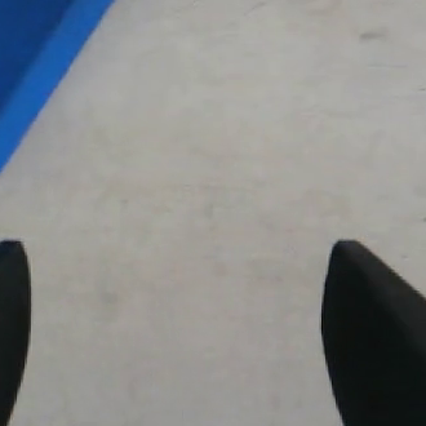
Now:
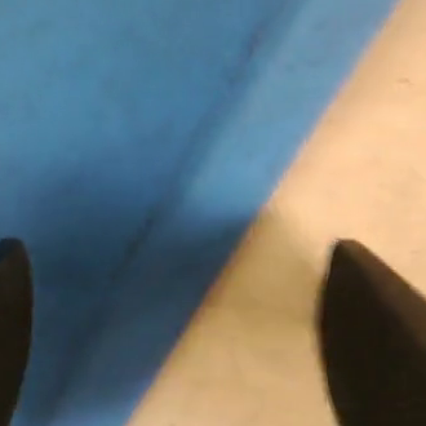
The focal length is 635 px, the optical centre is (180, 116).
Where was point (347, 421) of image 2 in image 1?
on the gripper
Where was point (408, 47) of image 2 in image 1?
out of view
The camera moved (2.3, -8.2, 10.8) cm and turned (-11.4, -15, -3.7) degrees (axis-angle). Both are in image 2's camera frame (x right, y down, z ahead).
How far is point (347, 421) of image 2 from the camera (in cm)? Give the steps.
Same point in image 1: it moves with the camera, so can't triangulate
Depth: about 10.6 cm
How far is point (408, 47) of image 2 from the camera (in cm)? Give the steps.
Same point in image 1: out of view, so can't triangulate
Depth: about 12.6 cm
